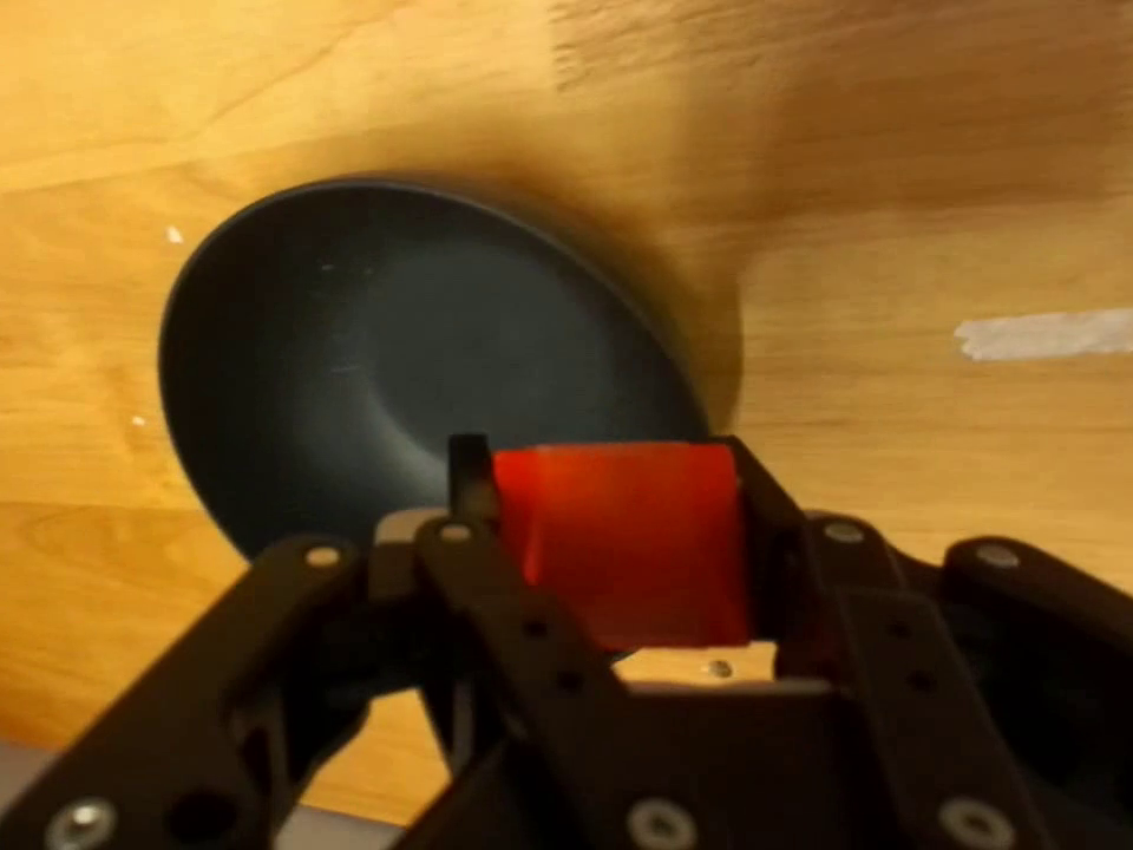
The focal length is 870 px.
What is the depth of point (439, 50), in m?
0.249
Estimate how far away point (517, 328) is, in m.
0.282
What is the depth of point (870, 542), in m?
0.125
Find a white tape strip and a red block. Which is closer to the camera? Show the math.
White tape strip: pixel (1052, 337), depth ≈ 22.9 cm
Red block: pixel (627, 544), depth ≈ 14.2 cm
Compare the depths: 14.2 < 22.9
Answer: red block
